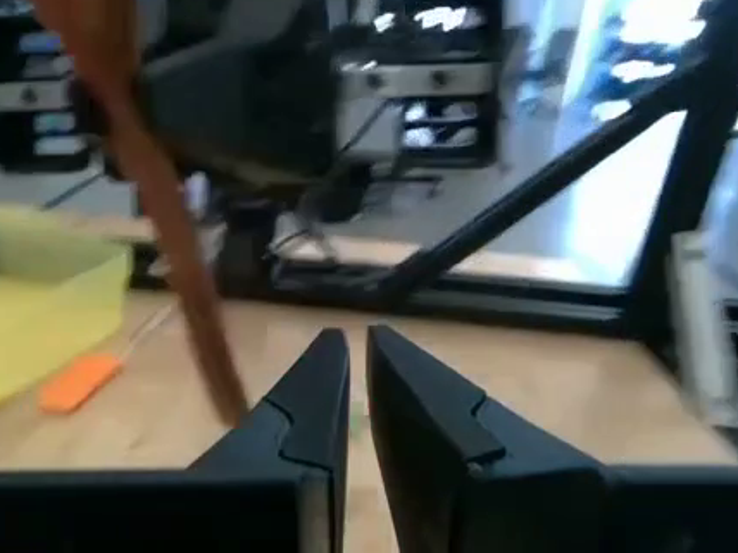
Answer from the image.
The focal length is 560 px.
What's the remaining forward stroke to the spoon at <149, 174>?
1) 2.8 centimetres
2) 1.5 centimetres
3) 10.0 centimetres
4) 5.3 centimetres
1)
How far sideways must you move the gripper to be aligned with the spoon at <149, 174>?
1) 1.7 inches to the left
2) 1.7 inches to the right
1)
